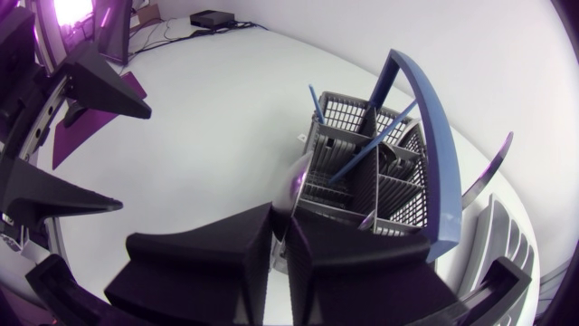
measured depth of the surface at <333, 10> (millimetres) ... 526
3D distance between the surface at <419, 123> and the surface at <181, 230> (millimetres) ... 367
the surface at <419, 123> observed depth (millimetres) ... 241
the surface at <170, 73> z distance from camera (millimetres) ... 509
